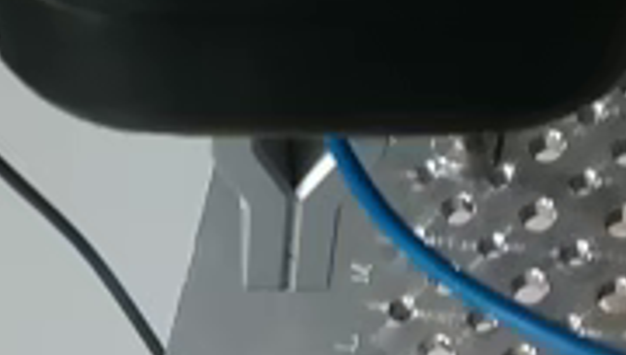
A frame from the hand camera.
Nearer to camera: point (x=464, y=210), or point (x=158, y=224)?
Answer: Point (x=464, y=210)
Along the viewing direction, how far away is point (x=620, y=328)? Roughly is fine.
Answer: ~26 centimetres
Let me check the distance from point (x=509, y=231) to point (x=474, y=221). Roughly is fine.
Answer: ~1 centimetre
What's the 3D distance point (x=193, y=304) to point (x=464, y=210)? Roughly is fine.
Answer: ~8 centimetres
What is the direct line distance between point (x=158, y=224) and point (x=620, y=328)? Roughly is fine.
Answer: ~86 centimetres
